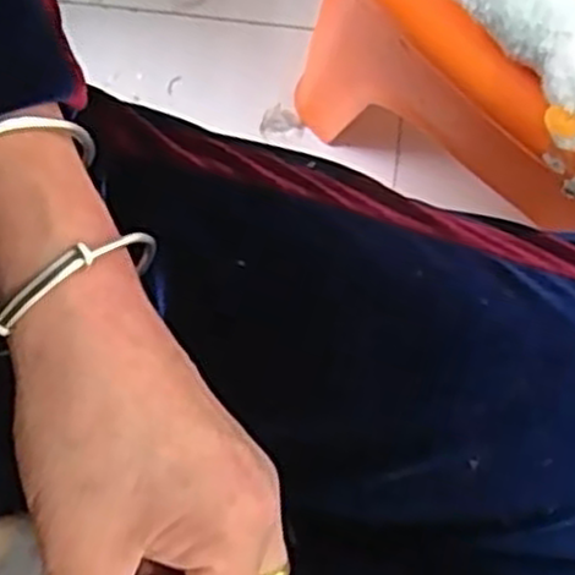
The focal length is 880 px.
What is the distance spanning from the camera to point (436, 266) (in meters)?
0.343

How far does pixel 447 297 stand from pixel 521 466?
0.067m

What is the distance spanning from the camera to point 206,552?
27.7cm

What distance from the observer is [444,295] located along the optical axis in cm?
33.8

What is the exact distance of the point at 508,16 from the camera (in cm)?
41.7

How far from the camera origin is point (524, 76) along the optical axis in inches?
17.92

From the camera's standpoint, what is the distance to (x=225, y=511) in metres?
0.276

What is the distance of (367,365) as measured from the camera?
341 mm

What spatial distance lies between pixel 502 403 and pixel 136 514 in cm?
13.7

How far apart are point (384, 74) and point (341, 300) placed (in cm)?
25.8

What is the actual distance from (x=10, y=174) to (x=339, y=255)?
0.127m

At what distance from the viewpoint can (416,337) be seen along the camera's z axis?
0.337 meters

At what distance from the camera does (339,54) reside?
0.605 meters

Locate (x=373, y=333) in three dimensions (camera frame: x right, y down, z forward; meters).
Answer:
(0.033, 0.017, 0.341)

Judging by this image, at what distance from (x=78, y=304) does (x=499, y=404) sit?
0.512 feet

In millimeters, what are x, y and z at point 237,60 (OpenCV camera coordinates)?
(-48, -217, 825)

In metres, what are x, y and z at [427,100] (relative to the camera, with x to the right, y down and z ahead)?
(0.087, -0.115, 0.529)
